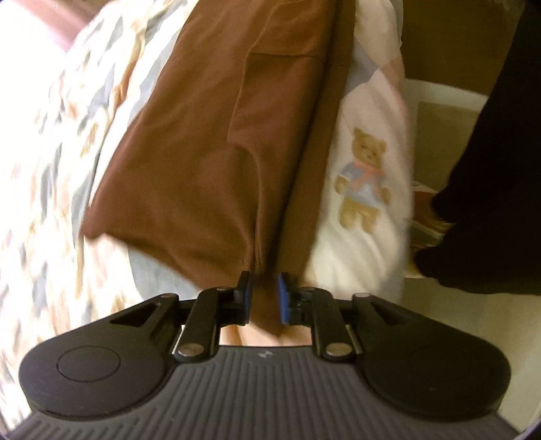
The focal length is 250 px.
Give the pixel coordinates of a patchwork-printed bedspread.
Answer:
(51,135)

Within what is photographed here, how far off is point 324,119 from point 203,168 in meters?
0.108

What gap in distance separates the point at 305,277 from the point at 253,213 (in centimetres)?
5.9

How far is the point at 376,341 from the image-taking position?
0.061m

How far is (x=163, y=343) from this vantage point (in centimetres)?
6.8

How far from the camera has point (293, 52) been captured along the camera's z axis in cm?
18.5

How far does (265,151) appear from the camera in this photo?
0.601 feet

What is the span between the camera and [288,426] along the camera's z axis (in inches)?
1.46

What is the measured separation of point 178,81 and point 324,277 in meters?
0.245

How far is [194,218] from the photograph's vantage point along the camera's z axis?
0.199 m

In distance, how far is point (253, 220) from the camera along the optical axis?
0.598 ft

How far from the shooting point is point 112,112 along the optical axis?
0.371 metres

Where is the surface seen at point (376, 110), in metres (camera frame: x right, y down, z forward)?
(0.087, -0.085, 0.175)

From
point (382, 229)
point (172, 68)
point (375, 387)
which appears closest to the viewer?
point (375, 387)

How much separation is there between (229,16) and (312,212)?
0.286 metres

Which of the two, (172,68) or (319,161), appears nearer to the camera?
(319,161)

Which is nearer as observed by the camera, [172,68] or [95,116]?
[172,68]

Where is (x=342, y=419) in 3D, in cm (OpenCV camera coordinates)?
(1.5, 4.1, 3.7)
